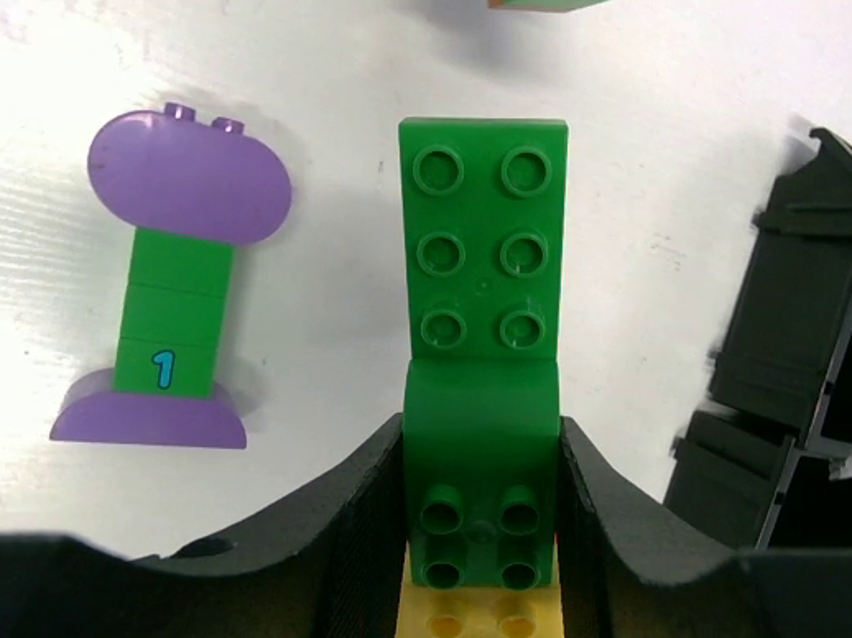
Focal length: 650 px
Question: Give me a length estimate for the green lego brick seen at column 484, row 181. A rough figure will do.
Answer: 0.05 meters.

Question: Can you estimate how wide the green lego brick seen at column 484, row 181 actually is? A rough figure will do.
Answer: 0.03 meters.

